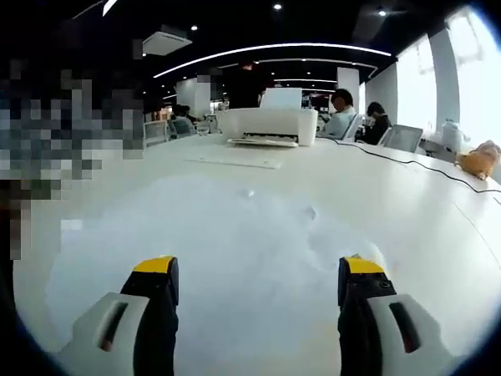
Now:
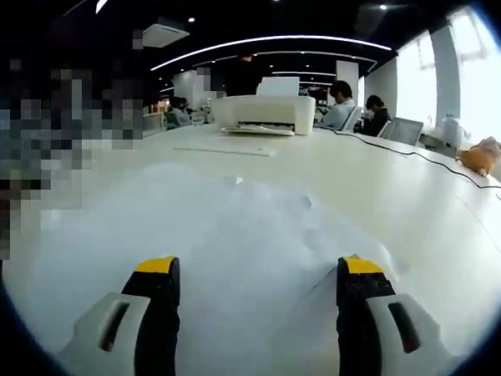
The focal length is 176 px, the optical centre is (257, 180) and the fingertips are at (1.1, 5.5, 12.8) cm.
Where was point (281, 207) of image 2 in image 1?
[286, 217]
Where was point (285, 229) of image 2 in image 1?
[289, 238]
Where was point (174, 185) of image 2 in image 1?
[184, 197]
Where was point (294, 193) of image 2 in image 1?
[298, 203]
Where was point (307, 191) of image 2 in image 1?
[311, 202]
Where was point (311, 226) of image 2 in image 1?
[313, 235]
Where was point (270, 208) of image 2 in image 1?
[275, 218]
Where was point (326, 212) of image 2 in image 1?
[329, 221]
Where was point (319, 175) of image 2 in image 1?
[320, 188]
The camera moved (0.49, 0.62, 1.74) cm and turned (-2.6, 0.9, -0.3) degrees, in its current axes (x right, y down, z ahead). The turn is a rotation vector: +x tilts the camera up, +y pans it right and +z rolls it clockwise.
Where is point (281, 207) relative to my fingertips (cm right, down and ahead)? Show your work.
Same point in image 1: (286, 217)
Lens distortion: small
Corrected for the turn = (286, 217) rotated by (2.6, -0.9, 0.3) degrees = (283, 209)
Parallax in x = 283 − 281 = 2 px, too small to triangulate
Estimated depth ≈ 18.9 cm
Right of the camera = (x − centre x) × depth ÷ focal length = (281 − 257) × 18.9 ÷ 176 = 2.6 cm
Down from the camera = (y − centre y) × depth ÷ focal length = (207 − 180) × 18.9 ÷ 176 = 2.9 cm
From the fingertips = (right, down, depth) − fingertips = (2.6, 2.9, 18.9) − (1.1, 5.5, 12.8) = (1.5, -2.6, 6.1) cm
Would closing now pinch that exact spot? no
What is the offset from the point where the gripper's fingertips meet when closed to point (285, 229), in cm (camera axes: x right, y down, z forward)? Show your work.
Same point in image 1: (289, 238)
Lens distortion: small
Corrected for the turn = (289, 238) rotated by (2.6, -0.9, 0.3) degrees = (285, 229)
Parallax in x = 285 − 285 = 0 px, too small to triangulate
Estimated depth ≈ 15.4 cm
Right of the camera = (x − centre x) × depth ÷ focal length = (285 − 257) × 15.4 ÷ 176 = 2.4 cm
Down from the camera = (y − centre y) × depth ÷ focal length = (229 − 180) × 15.4 ÷ 176 = 4.3 cm
From the fingertips = (right, down, depth) − fingertips = (2.4, 4.3, 15.4) − (1.1, 5.5, 12.8) = (1.3, -1.2, 2.6) cm
Would closing now pinch that exact spot? no
